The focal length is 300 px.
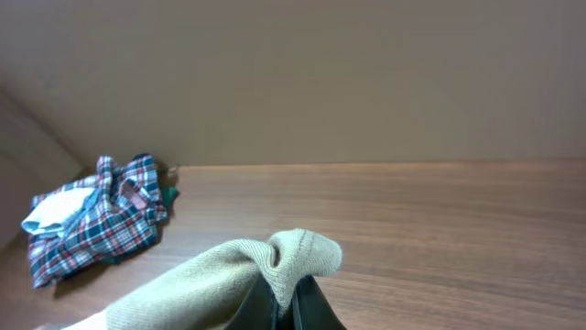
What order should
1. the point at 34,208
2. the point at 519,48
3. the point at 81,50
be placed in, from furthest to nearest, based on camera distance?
the point at 34,208 > the point at 81,50 > the point at 519,48

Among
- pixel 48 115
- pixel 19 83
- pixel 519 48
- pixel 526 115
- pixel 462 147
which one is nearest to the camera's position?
pixel 519 48

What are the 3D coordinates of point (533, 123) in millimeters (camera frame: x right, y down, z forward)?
(359, -60, 434)

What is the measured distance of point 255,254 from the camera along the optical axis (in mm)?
95

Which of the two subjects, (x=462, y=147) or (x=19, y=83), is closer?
(x=462, y=147)

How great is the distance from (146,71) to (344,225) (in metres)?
0.460

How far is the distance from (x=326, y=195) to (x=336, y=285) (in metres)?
0.171

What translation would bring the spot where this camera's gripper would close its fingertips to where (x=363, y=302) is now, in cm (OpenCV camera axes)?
(9.9, 15.4, 30.7)

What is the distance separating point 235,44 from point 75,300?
1.822ft

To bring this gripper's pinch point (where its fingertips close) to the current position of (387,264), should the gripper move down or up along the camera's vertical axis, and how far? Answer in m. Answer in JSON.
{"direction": "down", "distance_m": 0.110}

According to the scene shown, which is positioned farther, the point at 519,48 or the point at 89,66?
the point at 89,66

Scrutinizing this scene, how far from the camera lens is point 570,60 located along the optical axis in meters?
0.362

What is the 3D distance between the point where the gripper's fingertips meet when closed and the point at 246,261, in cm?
1.7

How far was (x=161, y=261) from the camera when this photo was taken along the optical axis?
56.0cm

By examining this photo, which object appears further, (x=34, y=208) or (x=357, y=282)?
(x=34, y=208)

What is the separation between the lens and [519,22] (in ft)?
1.137

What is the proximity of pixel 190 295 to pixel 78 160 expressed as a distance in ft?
3.254

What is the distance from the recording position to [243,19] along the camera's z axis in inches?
17.09

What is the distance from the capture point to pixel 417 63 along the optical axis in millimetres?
414

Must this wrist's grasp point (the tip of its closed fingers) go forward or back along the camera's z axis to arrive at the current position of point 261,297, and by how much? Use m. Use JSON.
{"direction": "back", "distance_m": 0.028}

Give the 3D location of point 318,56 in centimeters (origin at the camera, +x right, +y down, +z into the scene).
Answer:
(4.2, -16.2, 44.7)

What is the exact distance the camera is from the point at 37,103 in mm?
729

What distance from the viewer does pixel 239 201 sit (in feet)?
2.014

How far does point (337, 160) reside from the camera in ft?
1.971

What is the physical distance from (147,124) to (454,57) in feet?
2.028

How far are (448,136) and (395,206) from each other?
0.480ft

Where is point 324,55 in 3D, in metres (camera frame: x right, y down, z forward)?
(0.051, -0.162, 0.443)
